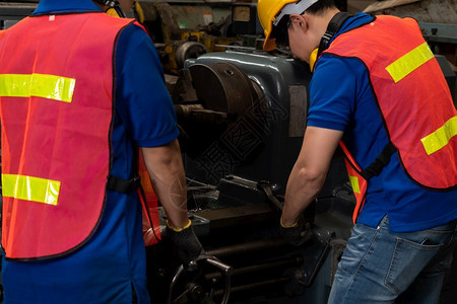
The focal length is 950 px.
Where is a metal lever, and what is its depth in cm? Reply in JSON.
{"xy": [270, 194], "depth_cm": 334.7}
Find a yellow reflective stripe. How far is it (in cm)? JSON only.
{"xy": [409, 62], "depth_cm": 278.6}
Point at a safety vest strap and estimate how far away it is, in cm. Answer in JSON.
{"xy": [379, 162], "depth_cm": 274.8}
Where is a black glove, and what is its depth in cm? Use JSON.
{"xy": [185, 243], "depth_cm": 273.8}
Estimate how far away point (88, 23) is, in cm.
246.7
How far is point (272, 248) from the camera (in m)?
3.273
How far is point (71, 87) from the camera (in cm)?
244.5
